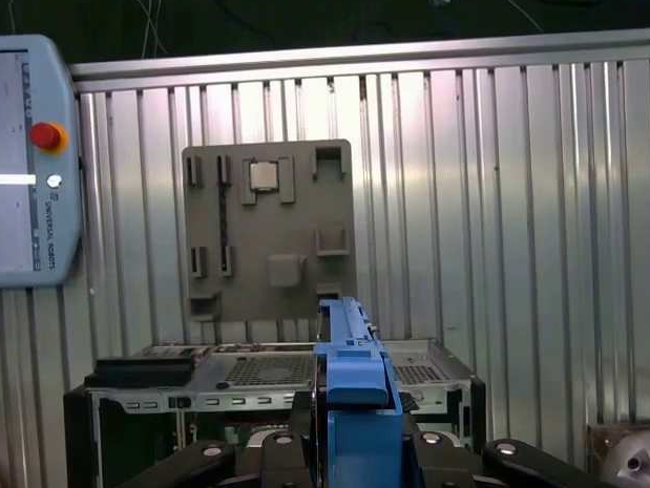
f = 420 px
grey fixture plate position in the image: (268, 231)
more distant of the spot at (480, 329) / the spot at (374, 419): the spot at (480, 329)
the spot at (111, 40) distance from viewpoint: 53 inches
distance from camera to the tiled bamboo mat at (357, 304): no tiled bamboo mat in this image
